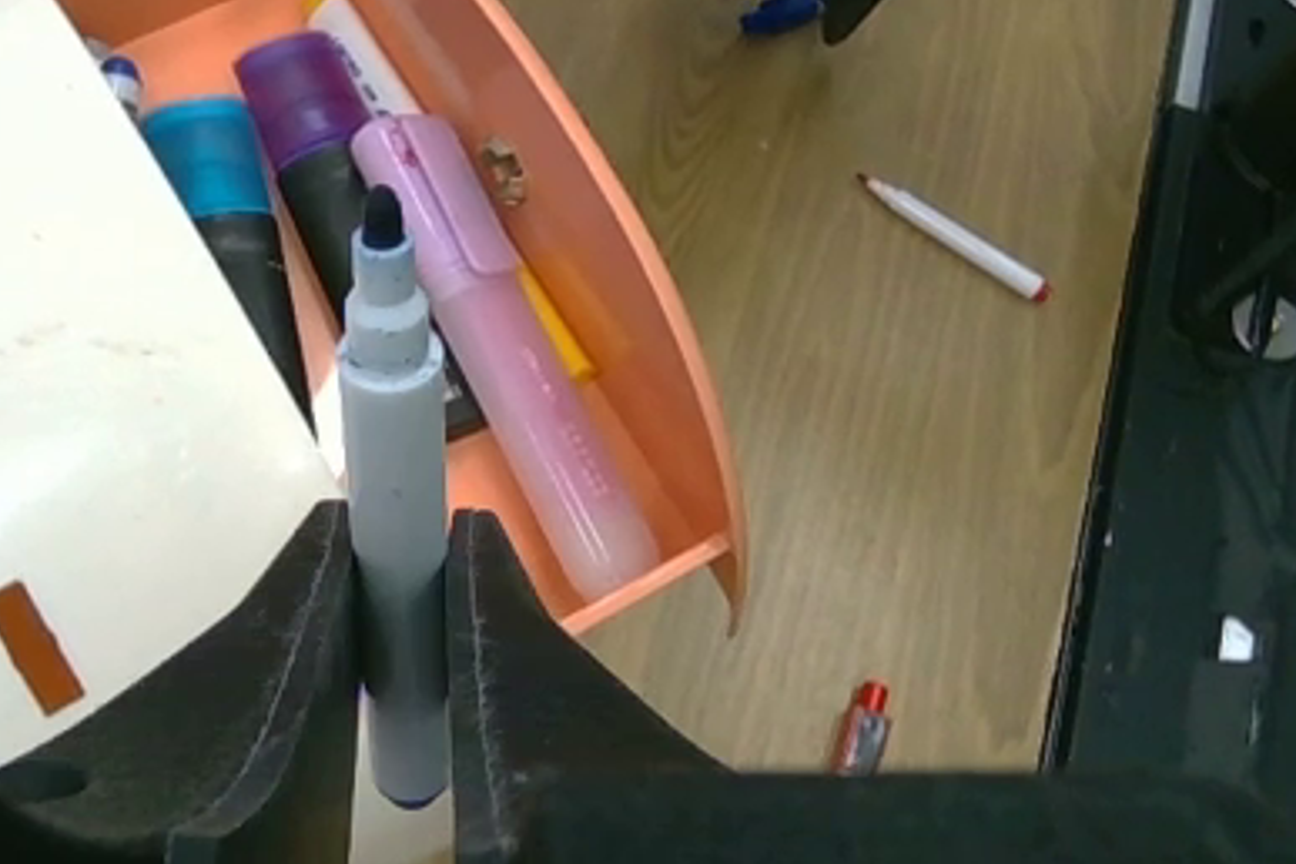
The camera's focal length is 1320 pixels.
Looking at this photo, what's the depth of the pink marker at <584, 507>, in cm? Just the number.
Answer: 27.4
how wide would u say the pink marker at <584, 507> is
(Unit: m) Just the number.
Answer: 0.018
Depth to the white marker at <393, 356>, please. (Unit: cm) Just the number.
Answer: 10.9
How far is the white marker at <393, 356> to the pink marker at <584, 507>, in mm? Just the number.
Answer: 171
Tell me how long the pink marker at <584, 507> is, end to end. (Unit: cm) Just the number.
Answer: 11.2
